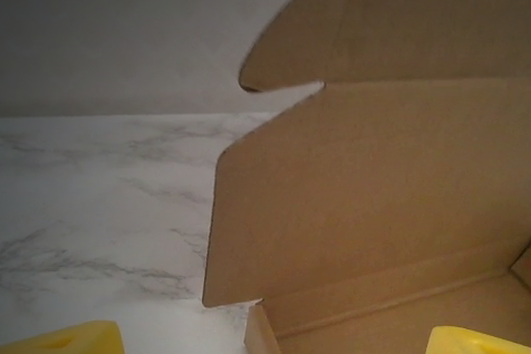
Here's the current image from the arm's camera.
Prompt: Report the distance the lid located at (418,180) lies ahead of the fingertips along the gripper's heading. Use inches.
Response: 6.3 inches

